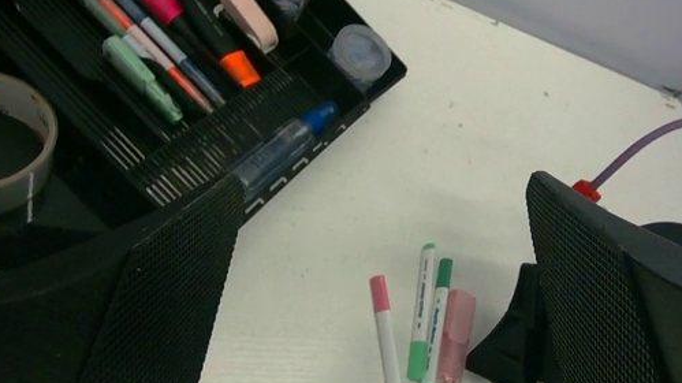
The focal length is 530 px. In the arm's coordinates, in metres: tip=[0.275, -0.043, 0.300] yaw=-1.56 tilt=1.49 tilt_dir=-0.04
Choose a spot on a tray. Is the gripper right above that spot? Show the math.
Tray: pixel (365, 99)
Spot straight below the gripper: (167, 381)
Error right in the image ≈ 0.109 m
Error up in the image ≈ 0.247 m
Image right, in the arm's axes = (cos(yaw), sin(yaw)) = (cos(-1.56), sin(-1.56)) = (0.011, -1.000)
Image up, in the arm's axes = (-sin(yaw), cos(yaw)) = (1.000, 0.011)
Move = error right · image right + error up · image up = 0.109 · (0.011, -1.000) + 0.247 · (1.000, 0.011) = (0.248, -0.106) m
Goal = tip + move = (0.275, -0.043) + (0.248, -0.106) = (0.523, -0.149) m
Distance to move = √(0.248² + (-0.106)²) = 0.270 m
Lined up (within 0.02 m)? 0.270 ≥ 0.02, so no
